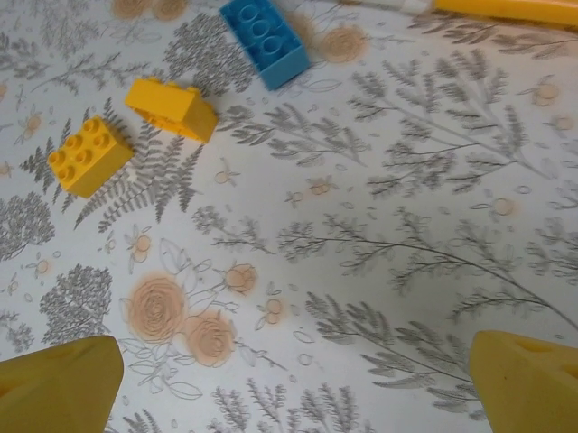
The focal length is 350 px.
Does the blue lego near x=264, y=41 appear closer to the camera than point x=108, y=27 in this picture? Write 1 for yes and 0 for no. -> 1
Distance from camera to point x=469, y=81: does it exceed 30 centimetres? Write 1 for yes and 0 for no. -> 0
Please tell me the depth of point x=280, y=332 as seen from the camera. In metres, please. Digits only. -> 0.192
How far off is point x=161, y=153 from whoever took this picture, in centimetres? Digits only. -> 24.2
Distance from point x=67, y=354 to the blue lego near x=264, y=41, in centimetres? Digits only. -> 19.7
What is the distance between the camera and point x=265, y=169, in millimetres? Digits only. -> 219
